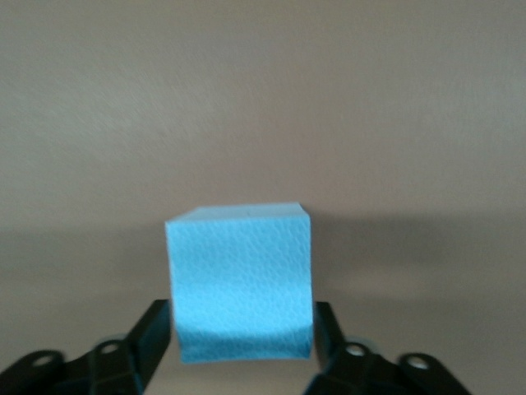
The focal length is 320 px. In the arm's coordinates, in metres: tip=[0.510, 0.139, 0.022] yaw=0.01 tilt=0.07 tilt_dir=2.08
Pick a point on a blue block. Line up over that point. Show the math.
Blue block: pixel (240, 280)
Going straight down, the gripper lands at: (244, 314)
Error right in the image ≈ 0.002 m
Error up in the image ≈ 0.030 m
Image right, in the arm's axes = (cos(yaw), sin(yaw)) = (cos(0.01), sin(0.01)) = (1.000, 0.010)
Image up, in the arm's axes = (-sin(yaw), cos(yaw)) = (-0.010, 1.000)
Move = error right × image right + error up × image up = 0.002 × (1.000, 0.010) + 0.030 × (-0.010, 1.000) = (0.002, 0.030) m
New position = tip + move = (0.510, 0.139) + (0.002, 0.030) = (0.512, 0.169) m
Length of the move = √(0.002² + 0.030²) = 0.030 m
Lined up before moving (within 0.02 m)? 0.030 ≥ 0.02, so no
